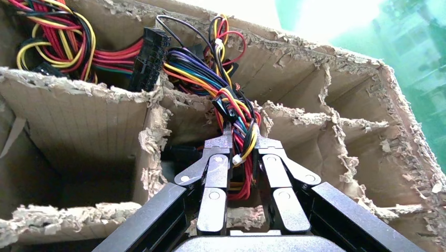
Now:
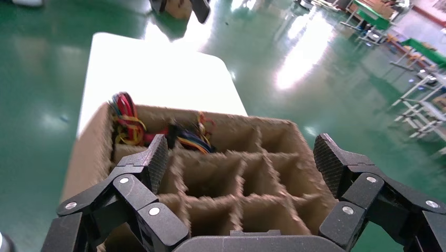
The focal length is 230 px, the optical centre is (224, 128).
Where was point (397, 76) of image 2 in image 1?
out of view
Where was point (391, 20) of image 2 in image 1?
out of view
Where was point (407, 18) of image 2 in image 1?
out of view
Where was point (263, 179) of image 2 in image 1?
[320, 164]
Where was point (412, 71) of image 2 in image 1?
out of view
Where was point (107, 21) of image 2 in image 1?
out of view
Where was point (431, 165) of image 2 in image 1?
out of view
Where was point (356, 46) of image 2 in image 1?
out of view
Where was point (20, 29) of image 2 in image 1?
out of view
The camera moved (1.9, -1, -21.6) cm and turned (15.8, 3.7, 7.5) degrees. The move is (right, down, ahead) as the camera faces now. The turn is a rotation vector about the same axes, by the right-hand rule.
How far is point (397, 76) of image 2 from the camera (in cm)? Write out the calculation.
In image 1: out of view, so can't triangulate
Depth ≈ 392.9 cm
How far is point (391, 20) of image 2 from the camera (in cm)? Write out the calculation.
In image 1: out of view, so can't triangulate
Depth ≈ 424.4 cm
